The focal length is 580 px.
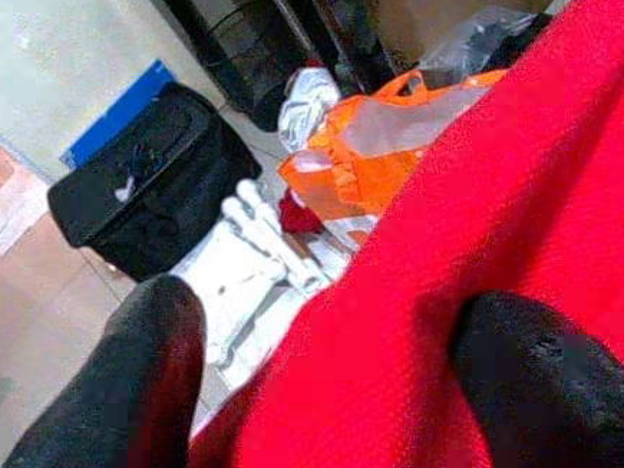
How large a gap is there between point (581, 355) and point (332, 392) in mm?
33

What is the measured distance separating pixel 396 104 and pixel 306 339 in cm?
87.9

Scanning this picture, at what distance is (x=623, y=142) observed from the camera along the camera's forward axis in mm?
110

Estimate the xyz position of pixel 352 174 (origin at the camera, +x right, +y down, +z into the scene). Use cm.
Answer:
(6.2, -9.2, 91.6)

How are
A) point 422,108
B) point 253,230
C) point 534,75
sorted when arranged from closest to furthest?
1. point 534,75
2. point 422,108
3. point 253,230

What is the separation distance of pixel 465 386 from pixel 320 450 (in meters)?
0.029

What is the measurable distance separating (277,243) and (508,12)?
60.0cm

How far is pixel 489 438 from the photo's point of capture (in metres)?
0.083

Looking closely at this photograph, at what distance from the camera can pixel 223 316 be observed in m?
1.113

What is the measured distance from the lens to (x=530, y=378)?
0.253 ft

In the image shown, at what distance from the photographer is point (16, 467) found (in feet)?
0.193

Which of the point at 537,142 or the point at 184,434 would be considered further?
the point at 537,142

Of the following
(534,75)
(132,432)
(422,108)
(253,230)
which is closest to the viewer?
(132,432)

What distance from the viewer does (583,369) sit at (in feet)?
0.238

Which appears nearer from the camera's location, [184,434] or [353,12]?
[184,434]

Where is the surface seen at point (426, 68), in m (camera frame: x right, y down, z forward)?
(0.205, -0.297, 1.063)

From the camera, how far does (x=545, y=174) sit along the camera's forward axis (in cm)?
10.1

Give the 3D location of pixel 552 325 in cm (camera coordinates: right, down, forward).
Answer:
(3.4, 1.3, 8.2)

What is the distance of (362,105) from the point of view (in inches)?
37.53

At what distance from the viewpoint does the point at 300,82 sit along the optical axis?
1192 millimetres

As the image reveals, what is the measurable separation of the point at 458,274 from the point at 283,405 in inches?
1.37

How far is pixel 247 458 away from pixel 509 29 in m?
1.129
